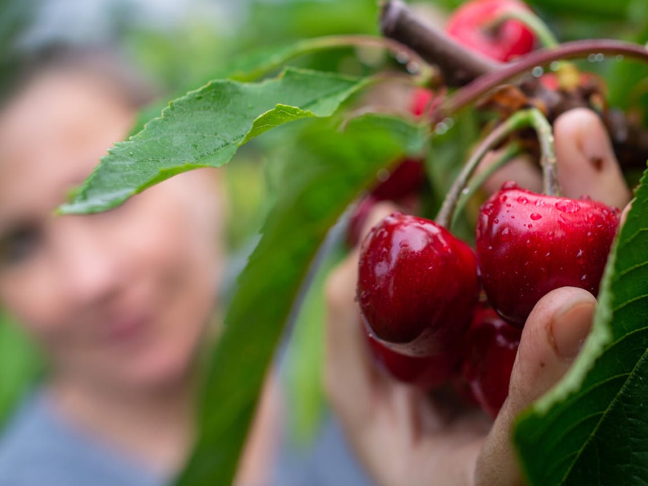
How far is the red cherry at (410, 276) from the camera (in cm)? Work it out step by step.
Edge pixels: (417, 216), (417, 357)
Real size ≈ 2.4 cm
Size in the image = 357 − 216 = 141 px
Focal length ≈ 1060 px
Depth = focal length × real size / size in the image = 1060 × 2.4 / 141 = 18.0 cm
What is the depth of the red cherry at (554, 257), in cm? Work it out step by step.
Edge pixels: (475, 226), (618, 226)
Real size ≈ 2.4 cm
Size in the image = 618 − 475 = 143 px
Depth = focal length × real size / size in the image = 1060 × 2.4 / 143 = 17.8 cm
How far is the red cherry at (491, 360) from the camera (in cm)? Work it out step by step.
Edge pixels: (481, 305), (494, 416)
Real size ≈ 2.0 cm
Size in the image = √((494 − 481)² + (416 − 305)²) = 112 px
Depth = focal length × real size / size in the image = 1060 × 2.0 / 112 = 18.9 cm
